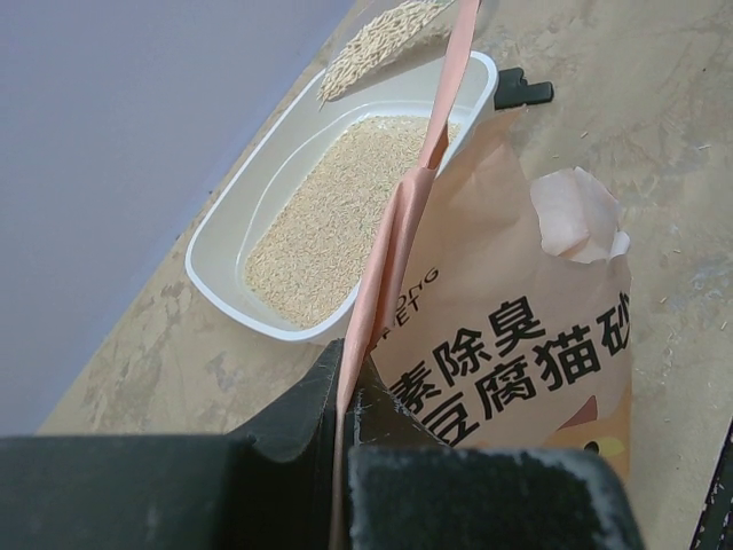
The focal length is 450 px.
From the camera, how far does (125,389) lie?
22.73 inches

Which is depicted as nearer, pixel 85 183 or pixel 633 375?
pixel 633 375

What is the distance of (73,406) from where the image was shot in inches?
24.07

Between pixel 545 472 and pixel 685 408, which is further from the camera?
pixel 685 408

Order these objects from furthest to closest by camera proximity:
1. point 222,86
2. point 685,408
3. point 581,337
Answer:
point 222,86
point 685,408
point 581,337

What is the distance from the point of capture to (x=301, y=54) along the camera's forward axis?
2.694 ft

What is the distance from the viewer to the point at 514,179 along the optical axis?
173 mm

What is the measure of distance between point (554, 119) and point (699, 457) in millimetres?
340

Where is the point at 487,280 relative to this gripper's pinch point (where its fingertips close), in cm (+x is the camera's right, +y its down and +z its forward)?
(5.3, -2.4, 2.8)

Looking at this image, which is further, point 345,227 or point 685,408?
point 345,227

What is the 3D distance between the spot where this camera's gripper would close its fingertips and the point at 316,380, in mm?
42

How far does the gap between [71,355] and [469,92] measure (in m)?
0.67

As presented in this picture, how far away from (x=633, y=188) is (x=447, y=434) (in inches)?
12.76

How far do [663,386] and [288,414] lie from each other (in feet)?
1.03

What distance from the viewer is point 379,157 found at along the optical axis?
55.7 cm

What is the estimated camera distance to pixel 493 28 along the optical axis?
1.968ft

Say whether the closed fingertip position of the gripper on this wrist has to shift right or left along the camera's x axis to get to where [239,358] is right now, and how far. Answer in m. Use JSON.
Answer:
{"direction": "left", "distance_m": 0.145}

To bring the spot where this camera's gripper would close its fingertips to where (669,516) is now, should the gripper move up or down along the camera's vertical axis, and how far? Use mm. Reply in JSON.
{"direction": "down", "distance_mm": 122}

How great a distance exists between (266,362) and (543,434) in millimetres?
344

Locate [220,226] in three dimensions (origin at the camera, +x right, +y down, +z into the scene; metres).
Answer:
(-0.189, -0.064, 0.548)

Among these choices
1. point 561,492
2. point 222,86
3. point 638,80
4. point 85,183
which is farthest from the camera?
point 222,86

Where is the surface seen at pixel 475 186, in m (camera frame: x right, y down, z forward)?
(0.038, -0.035, 0.168)

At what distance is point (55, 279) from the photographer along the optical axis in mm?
625

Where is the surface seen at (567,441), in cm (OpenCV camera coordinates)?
(9.2, 7.8, 21.1)

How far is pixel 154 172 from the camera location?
0.69m

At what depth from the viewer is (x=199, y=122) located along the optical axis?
2.356 feet

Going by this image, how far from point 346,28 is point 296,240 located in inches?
19.07
